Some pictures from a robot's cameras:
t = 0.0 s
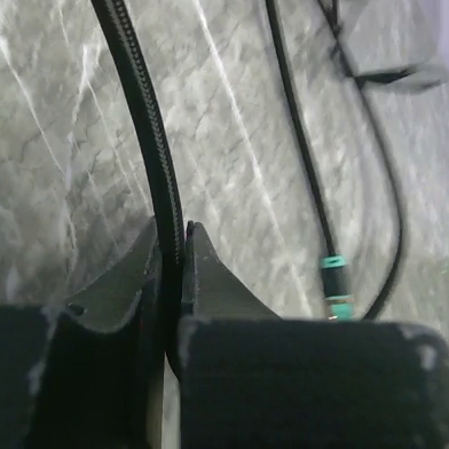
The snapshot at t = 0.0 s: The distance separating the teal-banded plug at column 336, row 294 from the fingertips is 13.0cm.
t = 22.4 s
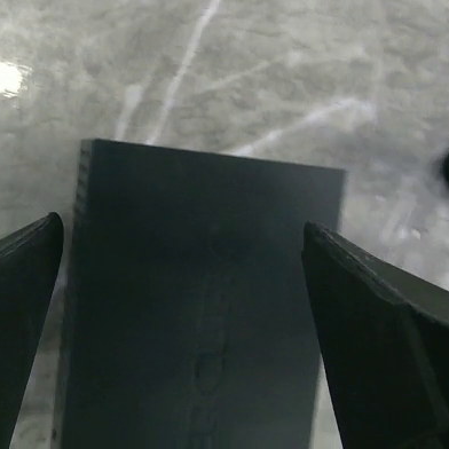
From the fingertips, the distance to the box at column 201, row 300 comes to 2.7cm.
